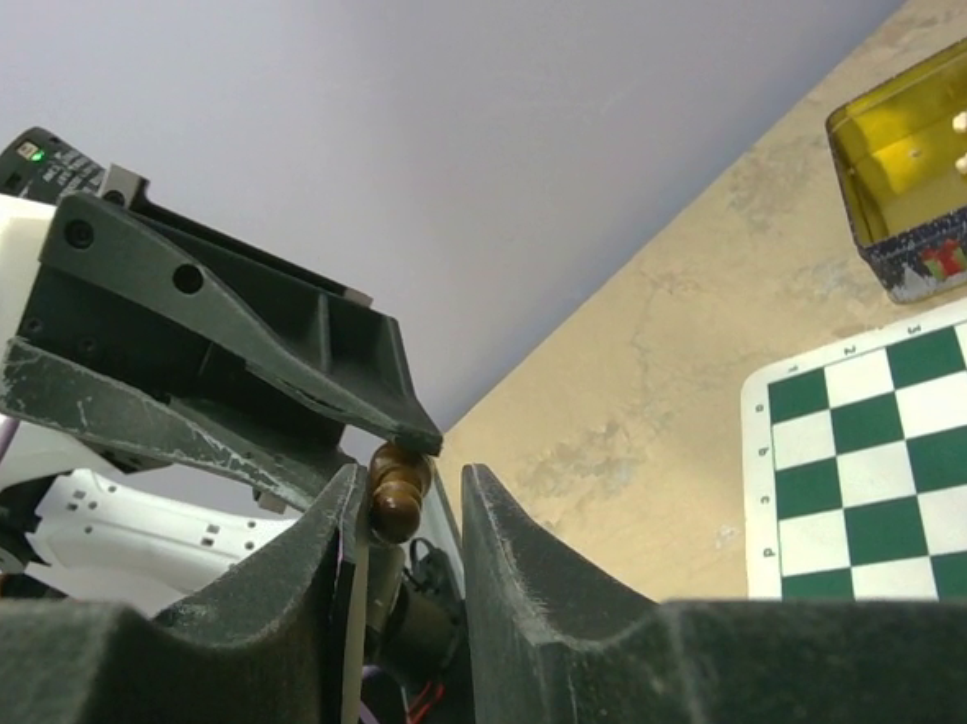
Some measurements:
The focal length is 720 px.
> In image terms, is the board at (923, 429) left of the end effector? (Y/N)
N
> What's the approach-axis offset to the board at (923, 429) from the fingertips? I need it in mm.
154mm
